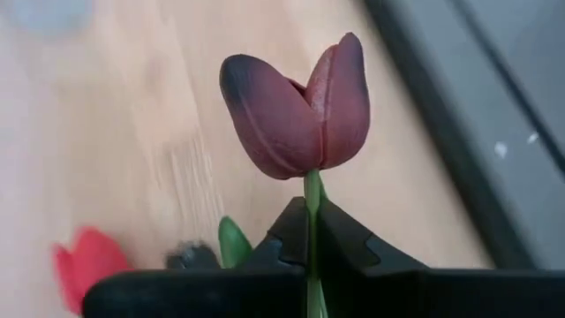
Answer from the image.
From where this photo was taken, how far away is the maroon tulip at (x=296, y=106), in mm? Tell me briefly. Estimated at 92 millimetres.
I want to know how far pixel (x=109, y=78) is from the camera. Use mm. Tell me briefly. 221 millimetres, roughly.
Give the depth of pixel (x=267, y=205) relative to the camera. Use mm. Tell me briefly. 197 millimetres, roughly.
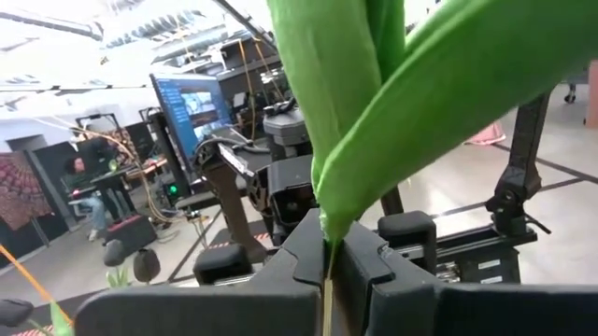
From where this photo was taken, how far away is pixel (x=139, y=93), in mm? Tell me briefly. Estimated at 4909 millimetres.
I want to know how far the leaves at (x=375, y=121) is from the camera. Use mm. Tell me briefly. 64 millimetres, roughly.
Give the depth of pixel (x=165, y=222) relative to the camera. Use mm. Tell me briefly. 4612 millimetres, roughly.
